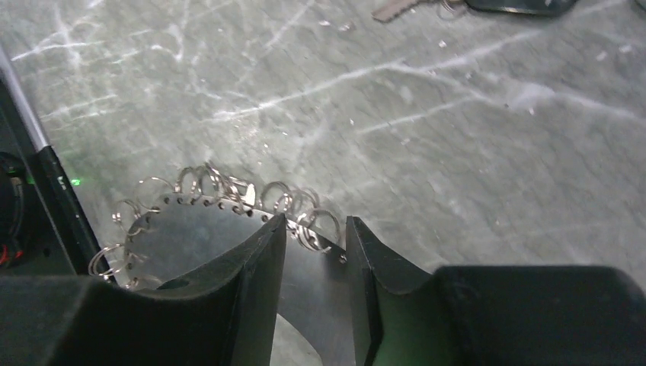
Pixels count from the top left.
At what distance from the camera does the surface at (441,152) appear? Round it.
It's about 16 cm away.
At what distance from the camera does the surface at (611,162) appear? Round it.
It's about 14 cm away.
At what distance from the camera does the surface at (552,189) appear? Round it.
It's about 15 cm away.
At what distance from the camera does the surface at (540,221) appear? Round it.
It's about 15 cm away.
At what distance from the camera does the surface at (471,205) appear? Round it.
It's about 16 cm away.
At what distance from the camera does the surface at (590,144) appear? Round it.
It's about 14 cm away.
